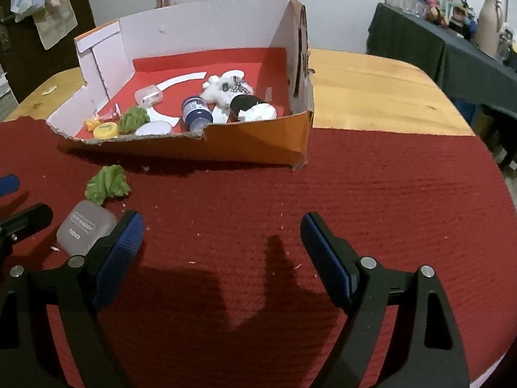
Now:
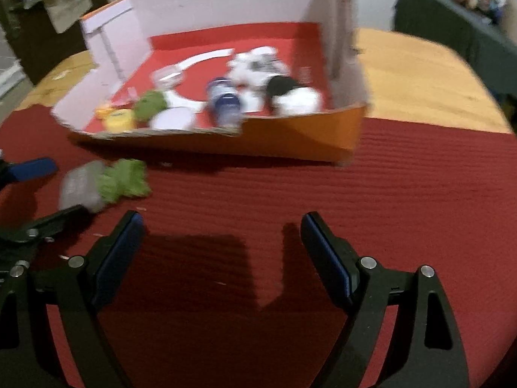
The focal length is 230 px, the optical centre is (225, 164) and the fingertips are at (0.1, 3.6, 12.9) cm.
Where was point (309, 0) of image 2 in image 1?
[277, 28]
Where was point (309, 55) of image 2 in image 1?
[275, 77]
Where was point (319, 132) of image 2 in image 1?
[270, 135]
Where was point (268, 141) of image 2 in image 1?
[229, 145]
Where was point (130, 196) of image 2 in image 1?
[113, 196]
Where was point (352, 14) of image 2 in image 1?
[308, 40]
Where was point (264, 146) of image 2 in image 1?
[226, 150]
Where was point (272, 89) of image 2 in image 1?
[238, 105]
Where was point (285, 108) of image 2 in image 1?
[246, 119]
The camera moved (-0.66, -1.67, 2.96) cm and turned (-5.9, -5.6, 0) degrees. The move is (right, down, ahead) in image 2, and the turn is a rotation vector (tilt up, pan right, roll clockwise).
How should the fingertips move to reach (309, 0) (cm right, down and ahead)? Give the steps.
Same point in image 1: (277, 28)
Lens distortion: too large to triangulate
Estimated depth ≈ 21.3 cm
Right of the camera ≈ 10.3 cm
Down from the camera ≈ -19.8 cm
From the fingertips = (right, down, depth) - fingertips = (10.3, -19.8, 21.3) - (0.1, 3.6, 12.9) = (10.2, -23.4, 8.4) cm
Between the fingers? no
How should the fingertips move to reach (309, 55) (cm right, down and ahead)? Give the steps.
Same point in image 1: (275, 77)
Lens distortion: too large to triangulate
Estimated depth ≈ 23.8 cm
Right of the camera ≈ 10.0 cm
Down from the camera ≈ -12.9 cm
From the fingertips = (right, down, depth) - fingertips = (10.0, -12.9, 23.8) - (0.1, 3.6, 12.9) = (9.9, -16.5, 10.9) cm
Between the fingers? no
